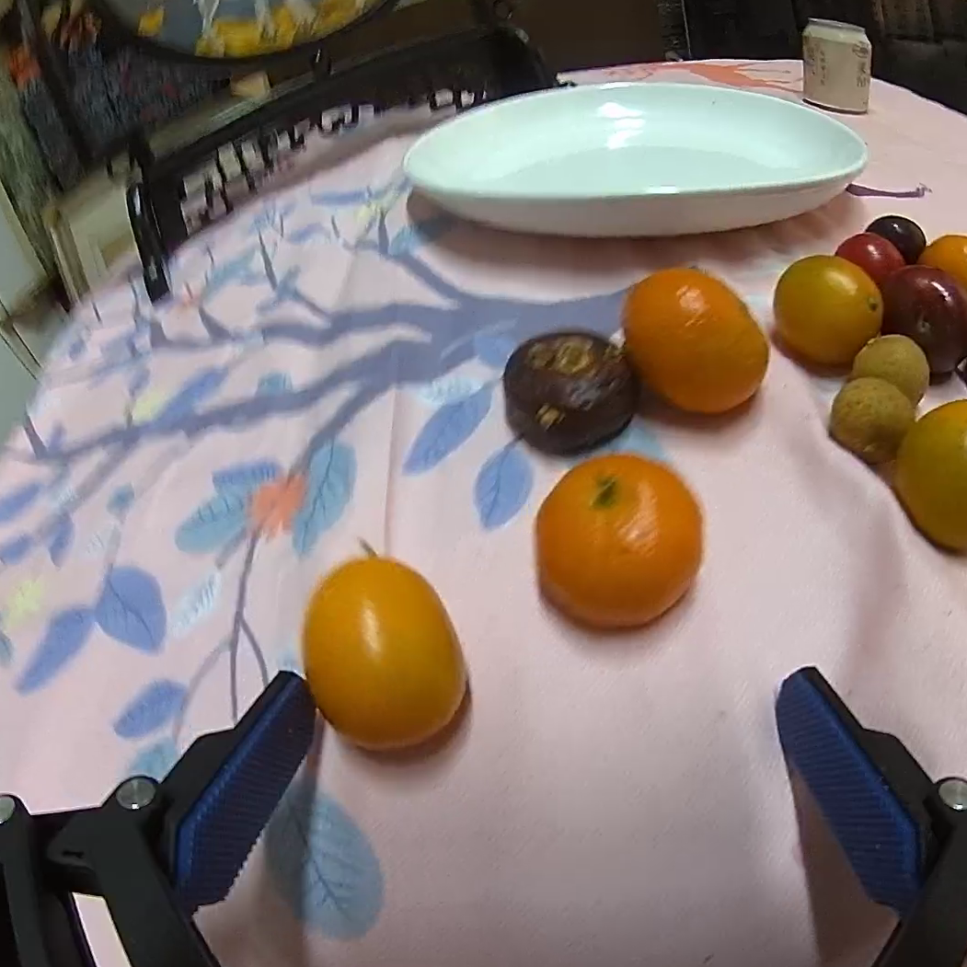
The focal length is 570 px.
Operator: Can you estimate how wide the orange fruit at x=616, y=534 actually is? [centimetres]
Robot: Side to side, the width of the orange fruit at x=616, y=534 is about 3.6 centimetres.
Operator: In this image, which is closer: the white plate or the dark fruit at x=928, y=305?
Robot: Comparing the white plate with the dark fruit at x=928, y=305, the nearer to the camera is the dark fruit.
